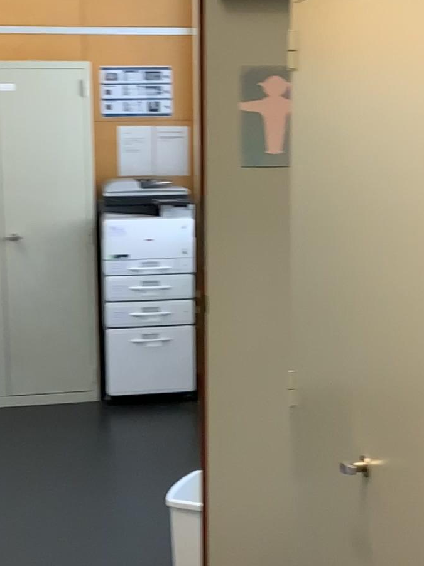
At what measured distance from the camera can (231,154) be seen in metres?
3.01

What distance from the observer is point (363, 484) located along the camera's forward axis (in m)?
1.89

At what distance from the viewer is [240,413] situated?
3.14 m

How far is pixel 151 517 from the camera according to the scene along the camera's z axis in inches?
160

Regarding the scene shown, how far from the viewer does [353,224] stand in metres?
1.88

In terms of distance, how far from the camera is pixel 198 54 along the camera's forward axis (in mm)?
2995

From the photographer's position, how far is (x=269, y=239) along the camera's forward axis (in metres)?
3.06

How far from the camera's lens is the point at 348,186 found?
6.23ft
